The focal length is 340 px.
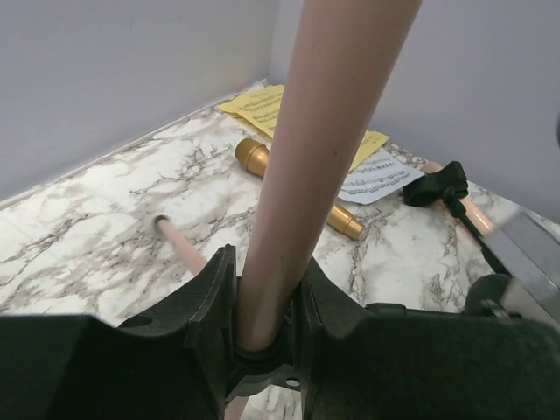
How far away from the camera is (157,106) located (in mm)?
576

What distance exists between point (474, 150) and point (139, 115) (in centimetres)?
62.9

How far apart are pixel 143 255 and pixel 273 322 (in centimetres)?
33.2

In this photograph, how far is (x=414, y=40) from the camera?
0.64 meters

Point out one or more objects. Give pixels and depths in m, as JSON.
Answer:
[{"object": "black clip", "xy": [437, 185], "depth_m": 0.544}]

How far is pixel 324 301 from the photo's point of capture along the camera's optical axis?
87 mm

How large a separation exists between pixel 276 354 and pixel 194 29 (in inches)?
22.74

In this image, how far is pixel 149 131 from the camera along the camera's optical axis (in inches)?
22.85

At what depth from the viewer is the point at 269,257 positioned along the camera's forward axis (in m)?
0.10

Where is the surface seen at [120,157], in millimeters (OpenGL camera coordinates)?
(-247, 86, -518)

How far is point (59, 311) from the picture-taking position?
341 mm

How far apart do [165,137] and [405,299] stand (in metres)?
0.45

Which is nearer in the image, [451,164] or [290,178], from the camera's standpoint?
[290,178]

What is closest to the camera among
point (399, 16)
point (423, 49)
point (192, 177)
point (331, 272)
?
point (399, 16)

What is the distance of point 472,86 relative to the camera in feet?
2.05

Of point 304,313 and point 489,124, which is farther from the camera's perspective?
point 489,124

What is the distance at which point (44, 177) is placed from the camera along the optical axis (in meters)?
0.46

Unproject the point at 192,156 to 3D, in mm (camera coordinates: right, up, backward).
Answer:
(-147, 94, -556)
